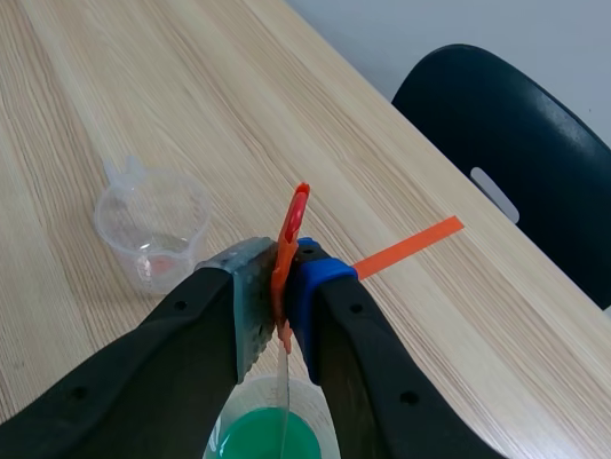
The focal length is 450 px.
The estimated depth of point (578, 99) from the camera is 100.8 centimeters.
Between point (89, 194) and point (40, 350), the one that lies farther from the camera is point (89, 194).
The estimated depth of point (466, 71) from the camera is 64.4 centimeters.
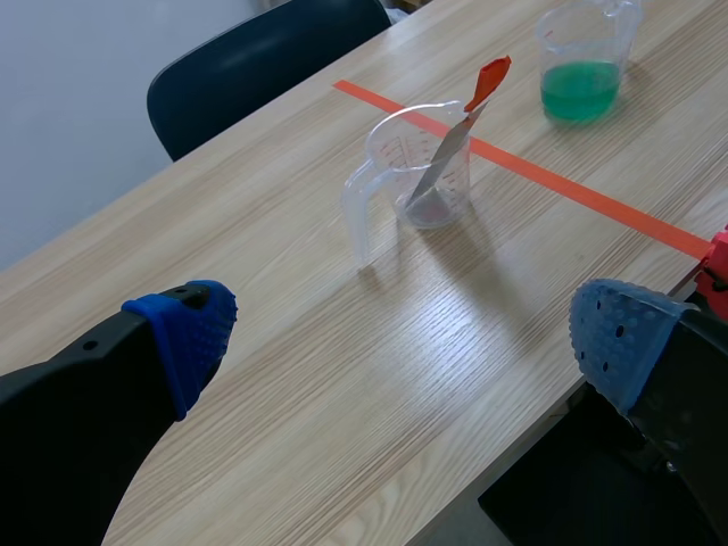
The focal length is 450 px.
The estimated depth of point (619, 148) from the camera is 42.8 centimeters.
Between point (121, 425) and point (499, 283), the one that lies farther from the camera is point (499, 283).
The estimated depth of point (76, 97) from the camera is 88.9 centimeters.
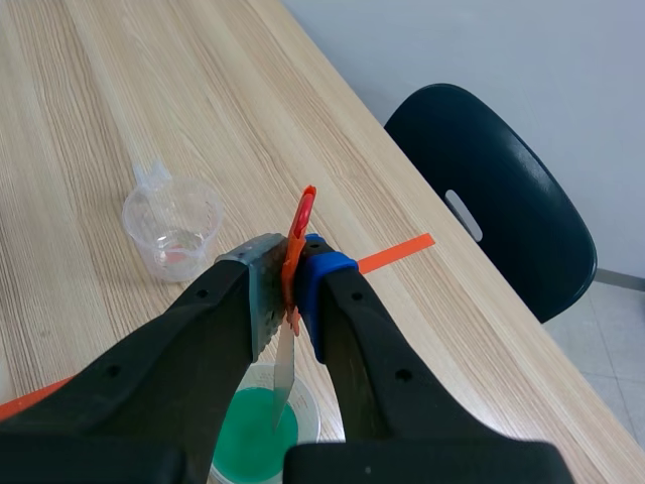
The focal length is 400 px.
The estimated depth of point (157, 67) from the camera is 61.3 centimeters.
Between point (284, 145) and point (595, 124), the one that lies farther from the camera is point (595, 124).
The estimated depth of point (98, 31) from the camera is 62.3 centimeters.
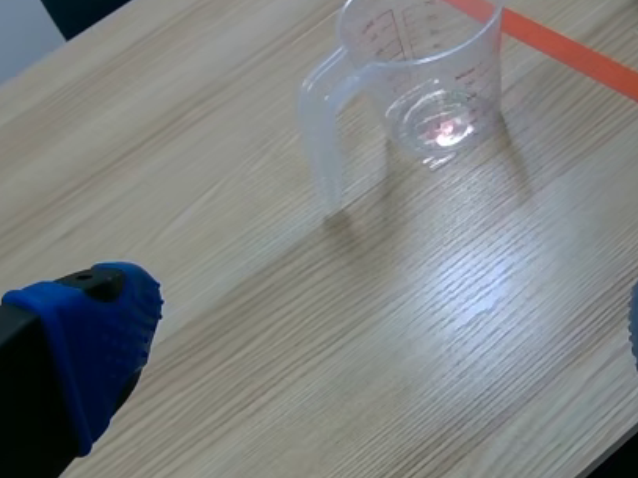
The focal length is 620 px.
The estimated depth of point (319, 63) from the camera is 47.8 centimeters.
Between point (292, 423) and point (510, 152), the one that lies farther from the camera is point (510, 152).
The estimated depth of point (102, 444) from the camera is 33.9 centimeters.
